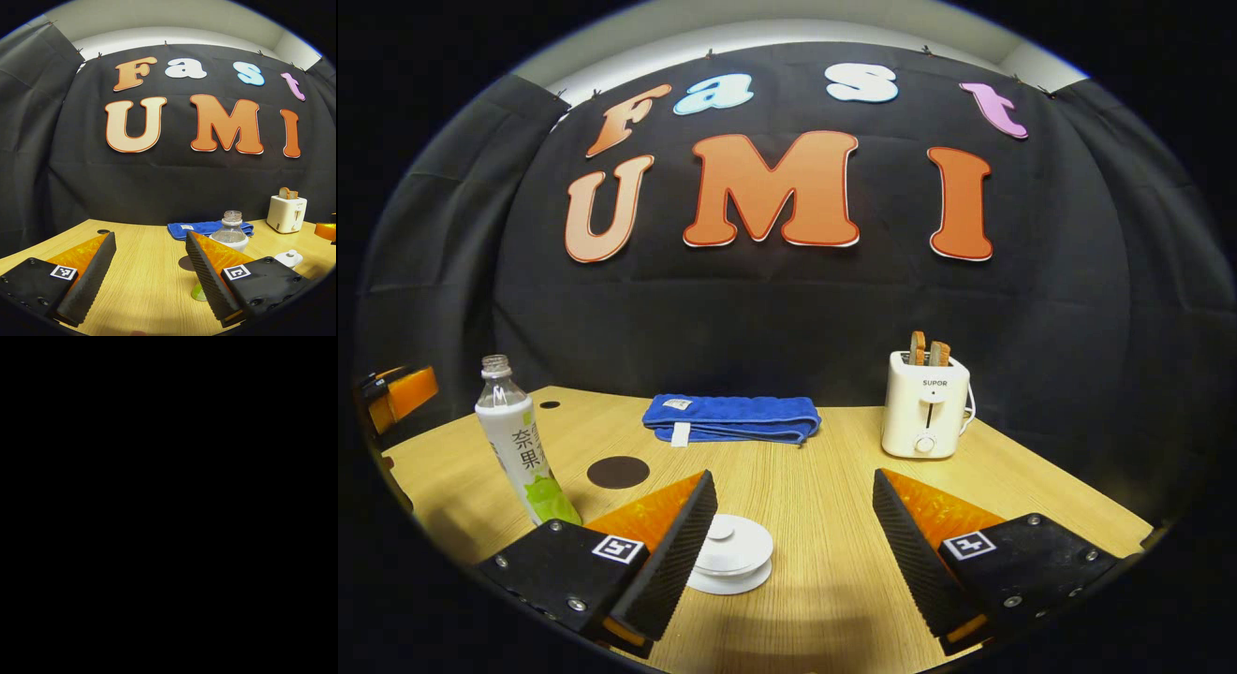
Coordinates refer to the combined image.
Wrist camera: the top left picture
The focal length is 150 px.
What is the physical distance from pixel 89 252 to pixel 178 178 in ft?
1.836

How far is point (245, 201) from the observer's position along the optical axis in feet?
2.090

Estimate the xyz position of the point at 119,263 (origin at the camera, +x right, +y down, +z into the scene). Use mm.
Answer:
(-116, 282, 298)

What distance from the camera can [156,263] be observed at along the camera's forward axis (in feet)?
1.032

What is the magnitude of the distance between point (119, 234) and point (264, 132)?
0.832 m

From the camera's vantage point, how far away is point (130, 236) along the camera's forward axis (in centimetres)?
48.8

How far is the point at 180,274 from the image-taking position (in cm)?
26.4

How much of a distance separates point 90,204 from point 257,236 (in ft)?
2.492

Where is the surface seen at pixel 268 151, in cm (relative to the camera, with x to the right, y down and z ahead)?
(49.5, -9.0, 61.0)

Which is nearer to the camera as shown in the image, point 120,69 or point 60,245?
point 60,245

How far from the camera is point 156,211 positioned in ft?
2.066

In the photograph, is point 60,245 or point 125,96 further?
point 125,96

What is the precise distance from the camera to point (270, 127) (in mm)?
610

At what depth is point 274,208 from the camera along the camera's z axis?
1.740 feet

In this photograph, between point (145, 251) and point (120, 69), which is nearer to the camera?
point (145, 251)

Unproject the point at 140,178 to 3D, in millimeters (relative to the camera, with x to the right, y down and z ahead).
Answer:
(-119, 52, 633)

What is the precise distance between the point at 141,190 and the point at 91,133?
0.413 meters

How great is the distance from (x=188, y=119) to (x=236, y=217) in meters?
0.571

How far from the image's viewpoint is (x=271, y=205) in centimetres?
57.3

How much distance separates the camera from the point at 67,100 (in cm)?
67.1

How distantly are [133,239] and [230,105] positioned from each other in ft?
2.615
